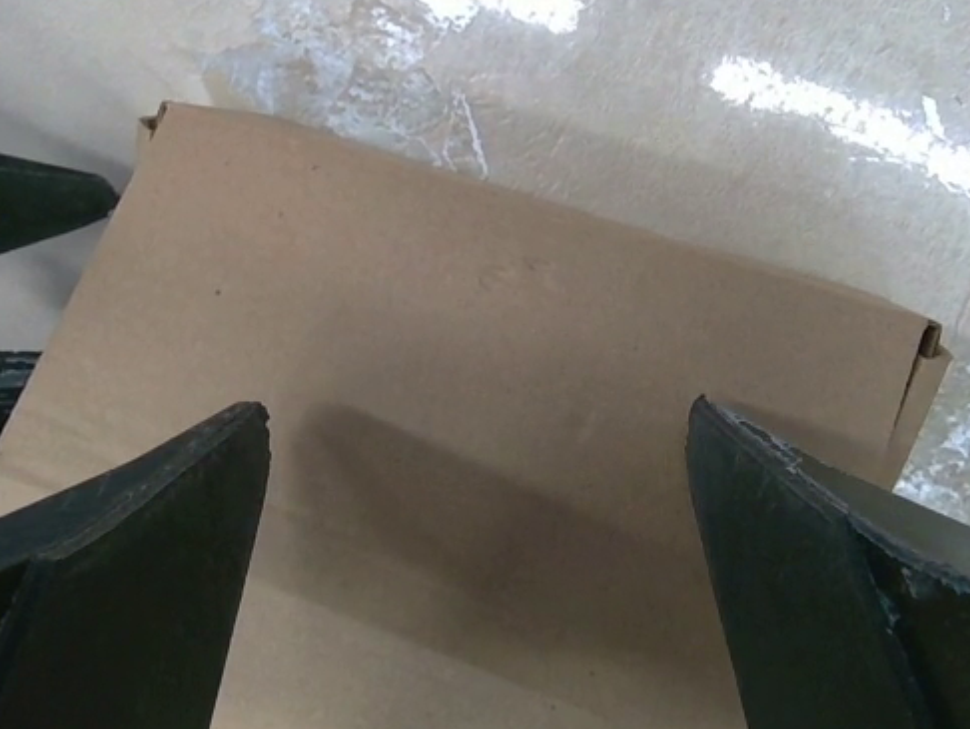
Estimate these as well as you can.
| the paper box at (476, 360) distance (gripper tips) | 14 millimeters |
